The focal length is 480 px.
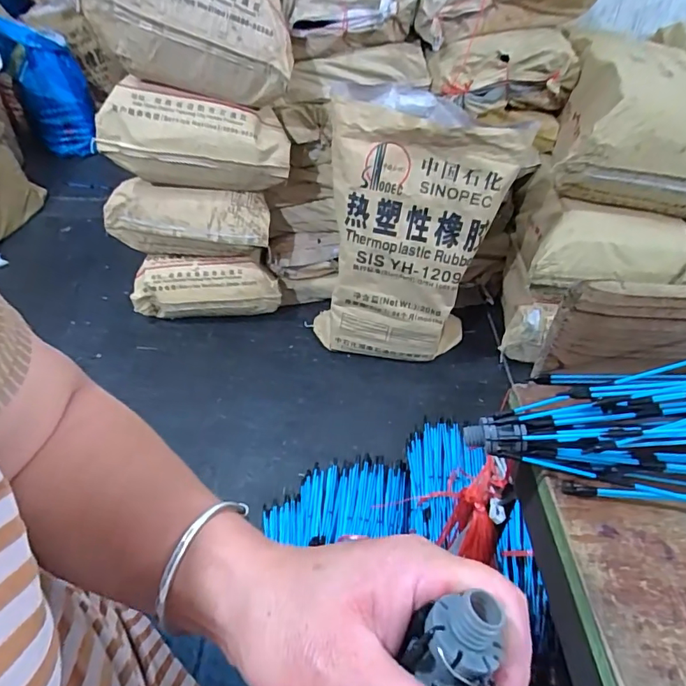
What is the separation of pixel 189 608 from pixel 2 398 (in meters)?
0.12

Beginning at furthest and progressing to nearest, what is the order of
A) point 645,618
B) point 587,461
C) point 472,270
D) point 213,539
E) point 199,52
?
1. point 472,270
2. point 199,52
3. point 587,461
4. point 645,618
5. point 213,539

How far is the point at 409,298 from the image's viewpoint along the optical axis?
4.697 ft

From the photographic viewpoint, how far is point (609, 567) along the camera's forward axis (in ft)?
0.86

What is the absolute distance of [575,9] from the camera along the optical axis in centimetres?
130.6

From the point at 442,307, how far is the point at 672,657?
4.061ft

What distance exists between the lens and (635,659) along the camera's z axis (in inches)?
8.96

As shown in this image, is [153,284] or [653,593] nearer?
[653,593]

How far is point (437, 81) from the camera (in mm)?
1414

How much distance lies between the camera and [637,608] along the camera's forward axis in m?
0.25

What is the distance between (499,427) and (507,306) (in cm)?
141.9

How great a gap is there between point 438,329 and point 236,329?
2.505 feet

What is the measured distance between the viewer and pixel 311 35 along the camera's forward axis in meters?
1.42

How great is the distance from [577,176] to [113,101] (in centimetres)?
128.2

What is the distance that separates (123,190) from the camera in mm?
1582

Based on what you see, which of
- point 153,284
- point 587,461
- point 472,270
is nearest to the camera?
point 587,461

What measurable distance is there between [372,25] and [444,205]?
600 mm

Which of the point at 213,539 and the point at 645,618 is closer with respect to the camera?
the point at 213,539

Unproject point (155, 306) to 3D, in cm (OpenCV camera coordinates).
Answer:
(-67.3, -12.9, 173.9)

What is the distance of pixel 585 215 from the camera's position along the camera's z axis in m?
1.31

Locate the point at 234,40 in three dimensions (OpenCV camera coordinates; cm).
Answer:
(-28.2, -78.9, 126.2)

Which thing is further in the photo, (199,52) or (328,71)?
(328,71)

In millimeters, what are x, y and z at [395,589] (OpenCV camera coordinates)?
(18, 83, 162)
